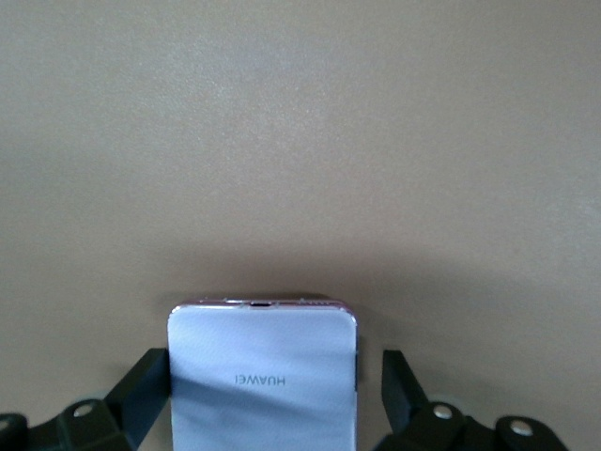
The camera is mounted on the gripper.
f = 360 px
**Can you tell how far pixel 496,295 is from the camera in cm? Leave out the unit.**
15.5

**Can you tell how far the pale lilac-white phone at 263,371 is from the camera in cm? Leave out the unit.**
13.7

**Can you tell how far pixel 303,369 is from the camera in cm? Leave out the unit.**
13.7

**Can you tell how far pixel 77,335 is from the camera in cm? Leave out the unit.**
15.6

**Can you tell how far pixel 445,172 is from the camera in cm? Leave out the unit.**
15.1

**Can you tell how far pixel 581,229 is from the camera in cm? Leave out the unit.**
15.2

